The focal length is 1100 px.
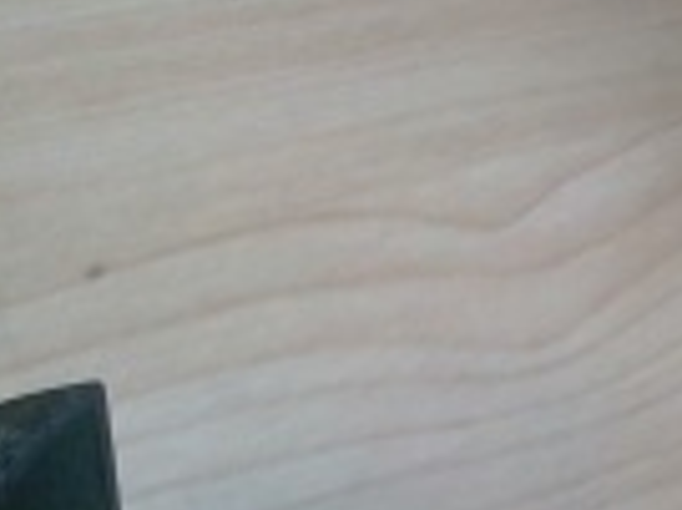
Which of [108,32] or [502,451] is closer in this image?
[502,451]

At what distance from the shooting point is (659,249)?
18.8 centimetres

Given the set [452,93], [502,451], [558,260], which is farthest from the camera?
[452,93]

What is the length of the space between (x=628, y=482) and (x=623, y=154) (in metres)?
0.068

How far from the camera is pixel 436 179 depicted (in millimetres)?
199

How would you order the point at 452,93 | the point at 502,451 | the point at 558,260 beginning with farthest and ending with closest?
the point at 452,93, the point at 558,260, the point at 502,451

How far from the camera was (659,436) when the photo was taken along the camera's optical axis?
166 millimetres

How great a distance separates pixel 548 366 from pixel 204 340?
54 mm

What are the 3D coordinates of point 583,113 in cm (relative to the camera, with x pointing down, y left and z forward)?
(-2.7, -4.6, 20.8)

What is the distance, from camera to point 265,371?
0.176 metres

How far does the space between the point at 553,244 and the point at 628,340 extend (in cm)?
2.3

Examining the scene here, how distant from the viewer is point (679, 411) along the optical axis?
168 millimetres

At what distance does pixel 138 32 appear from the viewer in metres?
0.222

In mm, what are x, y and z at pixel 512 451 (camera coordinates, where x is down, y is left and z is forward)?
(30, -26, 166)

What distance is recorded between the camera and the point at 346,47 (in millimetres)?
219

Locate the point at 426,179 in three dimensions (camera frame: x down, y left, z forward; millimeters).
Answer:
(-13, -16, 199)

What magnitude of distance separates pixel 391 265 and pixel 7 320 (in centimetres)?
6.0

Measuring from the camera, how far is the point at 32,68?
8.53 inches

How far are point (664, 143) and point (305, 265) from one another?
0.234 ft

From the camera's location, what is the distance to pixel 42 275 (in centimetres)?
18.9

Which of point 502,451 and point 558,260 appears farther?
point 558,260

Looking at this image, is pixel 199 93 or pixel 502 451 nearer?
pixel 502 451
